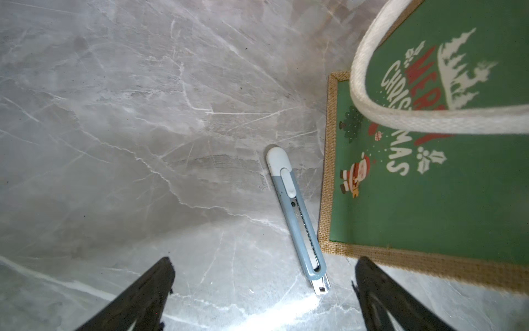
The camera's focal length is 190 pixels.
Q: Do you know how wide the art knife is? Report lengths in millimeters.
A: About 29 mm
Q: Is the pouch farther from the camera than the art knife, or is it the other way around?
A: The art knife
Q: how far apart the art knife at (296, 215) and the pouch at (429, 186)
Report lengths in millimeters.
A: About 125 mm
